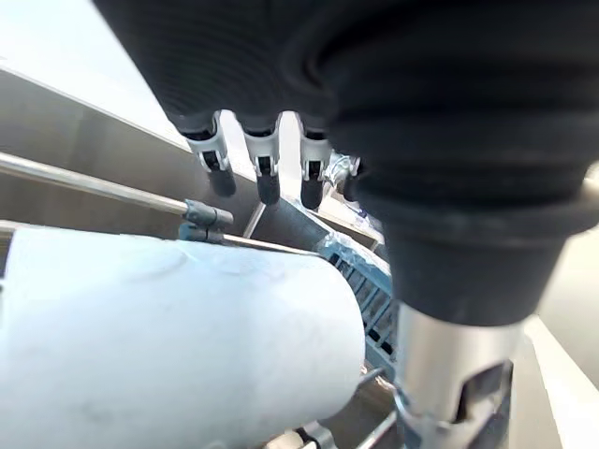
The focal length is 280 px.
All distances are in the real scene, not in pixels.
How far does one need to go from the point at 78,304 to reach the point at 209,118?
74 millimetres

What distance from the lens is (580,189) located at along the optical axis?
50 mm

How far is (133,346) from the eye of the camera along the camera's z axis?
0.073m

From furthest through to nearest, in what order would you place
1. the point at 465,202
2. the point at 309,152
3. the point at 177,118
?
the point at 309,152, the point at 177,118, the point at 465,202

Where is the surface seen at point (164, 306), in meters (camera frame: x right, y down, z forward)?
(-0.041, 0.021, 0.080)

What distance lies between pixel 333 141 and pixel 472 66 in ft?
0.097

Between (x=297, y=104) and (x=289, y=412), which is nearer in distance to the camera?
(x=297, y=104)

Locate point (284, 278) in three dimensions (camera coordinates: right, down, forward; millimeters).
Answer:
(-9, 19, 112)

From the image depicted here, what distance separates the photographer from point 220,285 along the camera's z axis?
0.094 metres

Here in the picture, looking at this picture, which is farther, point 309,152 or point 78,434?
point 309,152

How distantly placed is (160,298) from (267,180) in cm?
11.2

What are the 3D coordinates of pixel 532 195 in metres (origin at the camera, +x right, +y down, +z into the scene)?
(0.039, -0.006, 0.050)

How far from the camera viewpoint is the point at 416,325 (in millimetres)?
66

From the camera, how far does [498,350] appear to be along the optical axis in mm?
63

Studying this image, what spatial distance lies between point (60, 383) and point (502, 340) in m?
0.100

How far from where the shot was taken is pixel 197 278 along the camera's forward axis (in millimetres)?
91

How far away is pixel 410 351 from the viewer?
70 millimetres

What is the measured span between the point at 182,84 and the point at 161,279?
5.5cm

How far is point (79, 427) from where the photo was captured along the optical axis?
0.212 feet

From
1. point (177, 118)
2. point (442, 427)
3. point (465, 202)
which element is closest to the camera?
point (465, 202)

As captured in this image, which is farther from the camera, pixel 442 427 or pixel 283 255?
pixel 283 255

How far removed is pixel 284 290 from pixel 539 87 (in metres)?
0.090

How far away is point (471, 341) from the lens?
62 millimetres
